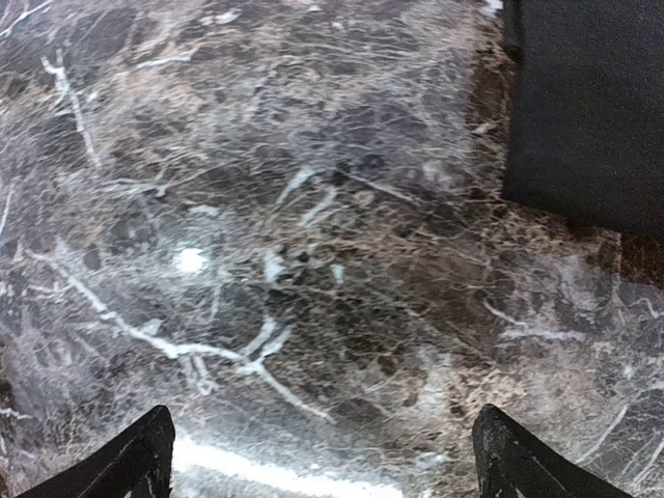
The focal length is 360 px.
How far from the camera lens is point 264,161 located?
0.173m

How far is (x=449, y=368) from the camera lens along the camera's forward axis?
149mm

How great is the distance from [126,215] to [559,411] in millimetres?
255

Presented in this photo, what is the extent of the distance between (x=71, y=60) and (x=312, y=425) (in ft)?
1.032

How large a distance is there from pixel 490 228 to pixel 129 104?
0.223 metres

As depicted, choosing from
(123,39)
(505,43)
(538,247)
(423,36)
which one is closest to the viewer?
(505,43)

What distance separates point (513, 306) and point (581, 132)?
0.275ft

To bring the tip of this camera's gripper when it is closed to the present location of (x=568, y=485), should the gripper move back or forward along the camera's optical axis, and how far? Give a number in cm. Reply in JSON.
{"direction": "back", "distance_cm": 4.4}

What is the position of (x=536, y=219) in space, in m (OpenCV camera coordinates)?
(0.104, -0.015, 0.152)

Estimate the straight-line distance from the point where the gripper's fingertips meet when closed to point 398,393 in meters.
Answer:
0.068

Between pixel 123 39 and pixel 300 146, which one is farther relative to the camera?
pixel 123 39

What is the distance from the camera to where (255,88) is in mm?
180

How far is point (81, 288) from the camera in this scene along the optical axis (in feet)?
0.592

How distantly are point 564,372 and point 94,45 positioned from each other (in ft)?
1.239

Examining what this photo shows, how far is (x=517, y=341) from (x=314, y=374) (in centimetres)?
9.6

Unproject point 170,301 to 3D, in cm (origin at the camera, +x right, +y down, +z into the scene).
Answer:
(-7.9, 2.7, 17.1)

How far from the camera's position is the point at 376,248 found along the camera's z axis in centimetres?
16.1

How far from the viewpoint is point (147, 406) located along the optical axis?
16.6 cm

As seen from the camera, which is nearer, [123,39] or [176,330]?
[176,330]

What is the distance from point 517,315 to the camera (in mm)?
148

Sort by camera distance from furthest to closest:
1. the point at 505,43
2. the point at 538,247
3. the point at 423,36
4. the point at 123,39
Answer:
the point at 123,39
the point at 423,36
the point at 538,247
the point at 505,43

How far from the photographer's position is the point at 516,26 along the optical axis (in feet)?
0.390

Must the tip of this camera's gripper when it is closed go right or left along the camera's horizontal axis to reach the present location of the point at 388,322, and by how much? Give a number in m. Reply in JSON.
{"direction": "right", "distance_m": 0.029}

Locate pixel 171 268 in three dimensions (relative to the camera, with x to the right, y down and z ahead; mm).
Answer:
(-78, 10, 173)

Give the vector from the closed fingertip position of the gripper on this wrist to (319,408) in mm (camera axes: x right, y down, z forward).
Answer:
(-2, 22, 61)

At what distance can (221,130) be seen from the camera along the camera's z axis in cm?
17.9
